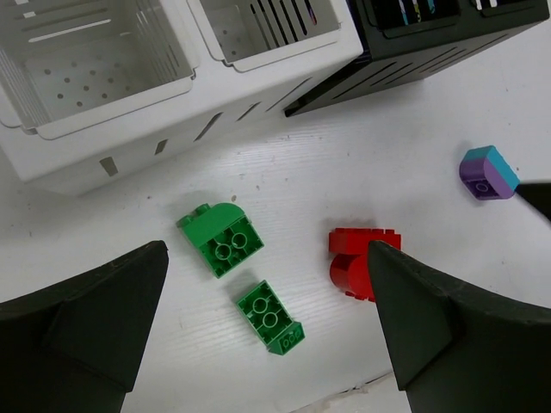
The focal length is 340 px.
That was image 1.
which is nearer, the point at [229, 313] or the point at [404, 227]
The point at [229, 313].
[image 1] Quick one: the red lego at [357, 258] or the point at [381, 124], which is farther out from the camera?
The point at [381, 124].
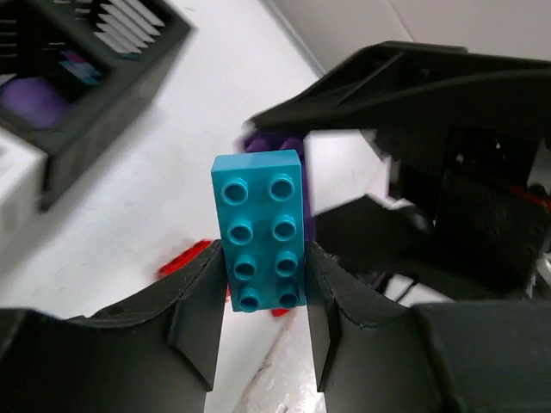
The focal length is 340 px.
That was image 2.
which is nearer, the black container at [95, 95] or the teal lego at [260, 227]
The teal lego.
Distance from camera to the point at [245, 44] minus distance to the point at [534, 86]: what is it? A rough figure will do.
18 in.
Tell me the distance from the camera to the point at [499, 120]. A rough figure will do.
4 in.
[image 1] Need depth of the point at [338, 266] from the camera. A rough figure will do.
13 in.
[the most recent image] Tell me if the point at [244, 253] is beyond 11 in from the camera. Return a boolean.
False
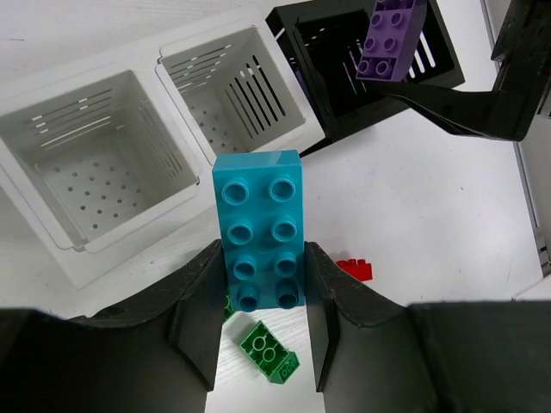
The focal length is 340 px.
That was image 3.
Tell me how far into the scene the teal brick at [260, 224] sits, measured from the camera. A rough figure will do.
5 in.
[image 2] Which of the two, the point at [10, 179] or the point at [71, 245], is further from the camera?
The point at [71, 245].
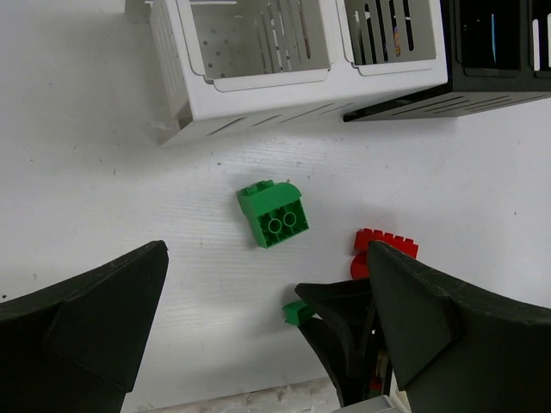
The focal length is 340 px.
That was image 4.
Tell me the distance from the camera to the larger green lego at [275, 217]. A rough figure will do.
12 in.
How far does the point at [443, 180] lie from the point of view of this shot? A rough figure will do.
17 in.
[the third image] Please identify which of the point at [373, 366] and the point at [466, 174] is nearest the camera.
The point at [373, 366].
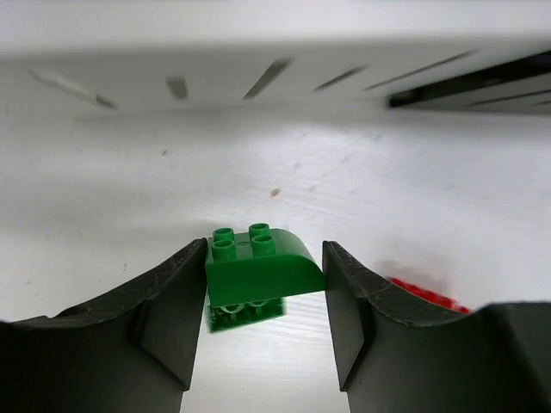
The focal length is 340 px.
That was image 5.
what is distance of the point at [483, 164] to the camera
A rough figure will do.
10 in.
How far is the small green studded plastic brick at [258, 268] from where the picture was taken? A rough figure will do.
5 in.
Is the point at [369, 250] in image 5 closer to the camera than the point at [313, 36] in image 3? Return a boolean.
True
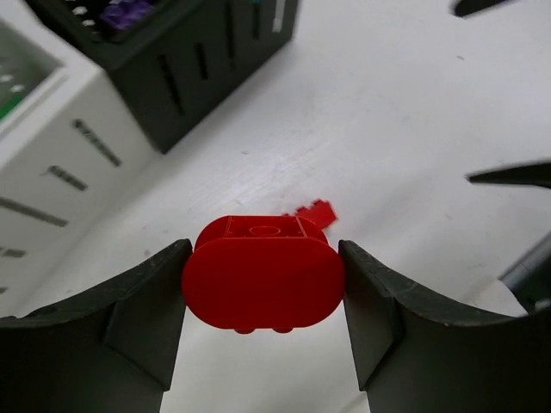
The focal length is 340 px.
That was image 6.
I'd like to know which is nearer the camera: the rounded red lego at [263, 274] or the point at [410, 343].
The point at [410, 343].
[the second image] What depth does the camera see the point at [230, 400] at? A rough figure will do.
14 in.
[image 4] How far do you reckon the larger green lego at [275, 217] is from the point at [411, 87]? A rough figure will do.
6 in.
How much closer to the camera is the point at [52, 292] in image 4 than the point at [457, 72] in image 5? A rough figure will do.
2 in.
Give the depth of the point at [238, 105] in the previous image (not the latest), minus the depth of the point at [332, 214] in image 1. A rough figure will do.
-6 in.
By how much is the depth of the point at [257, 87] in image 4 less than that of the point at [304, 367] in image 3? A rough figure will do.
8 in.
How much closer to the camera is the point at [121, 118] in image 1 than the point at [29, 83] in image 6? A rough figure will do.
5 in.
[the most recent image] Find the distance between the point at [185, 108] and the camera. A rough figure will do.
11 in.
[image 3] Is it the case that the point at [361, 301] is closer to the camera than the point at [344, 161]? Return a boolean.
True
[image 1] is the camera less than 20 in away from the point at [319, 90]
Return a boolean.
True
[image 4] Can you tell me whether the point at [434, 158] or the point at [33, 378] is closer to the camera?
The point at [33, 378].
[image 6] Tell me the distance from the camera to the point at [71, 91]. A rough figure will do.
7 in.
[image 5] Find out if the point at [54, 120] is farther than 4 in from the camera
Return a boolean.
True
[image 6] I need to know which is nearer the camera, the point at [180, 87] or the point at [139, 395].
The point at [139, 395].
